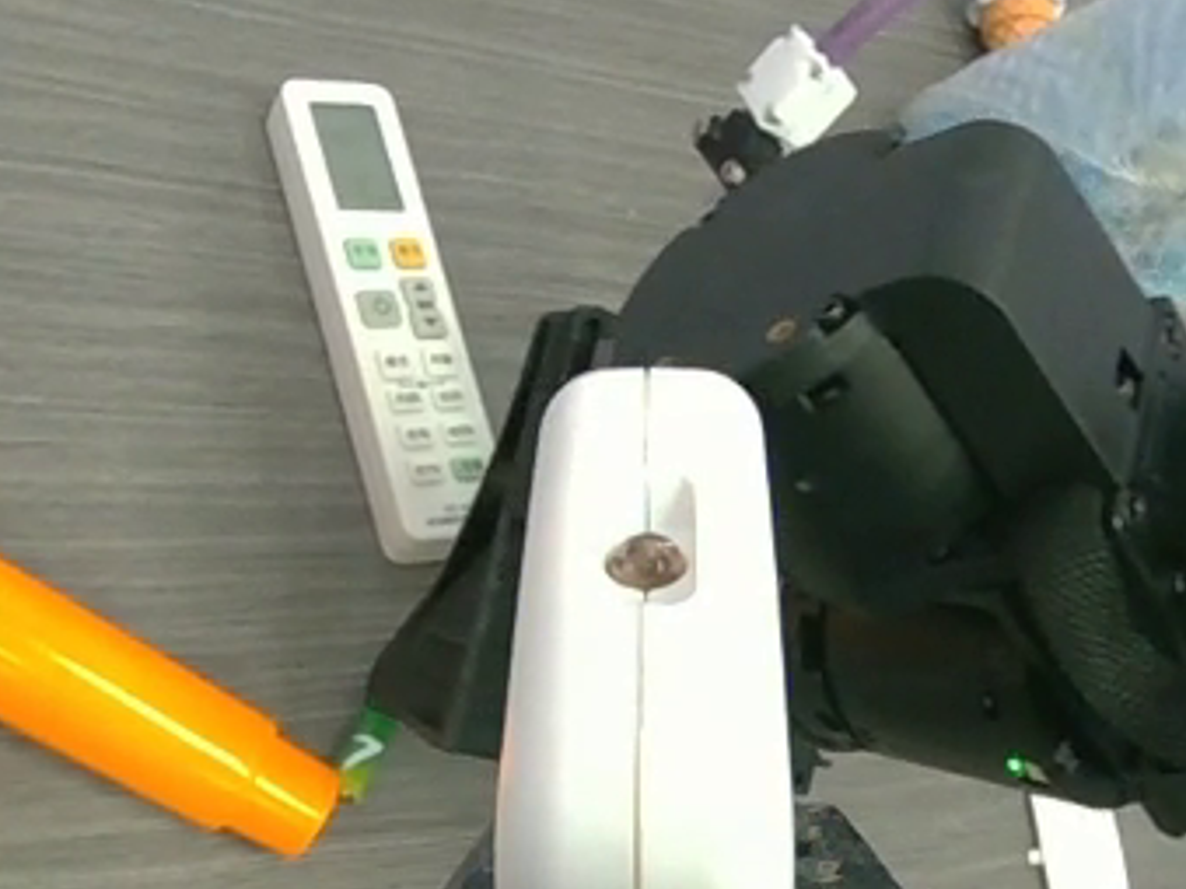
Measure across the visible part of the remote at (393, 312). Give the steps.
True span ≈ 3.8 cm
Edge pixels: (324, 331), (449, 297)
Span in the image = √((449 − 324)² + (331 − 297)²) = 130 px
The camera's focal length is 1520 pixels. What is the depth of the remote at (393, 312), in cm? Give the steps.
Depth = focal length × true span / span in the image = 1520 × 3.8 / 130 = 44.4 cm
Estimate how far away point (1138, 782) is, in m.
0.240
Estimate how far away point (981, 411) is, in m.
0.212
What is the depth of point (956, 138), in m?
0.209
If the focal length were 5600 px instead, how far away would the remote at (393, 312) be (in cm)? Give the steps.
Depth = focal length × true span / span in the image = 5600 × 3.8 / 130 = 163.7 cm
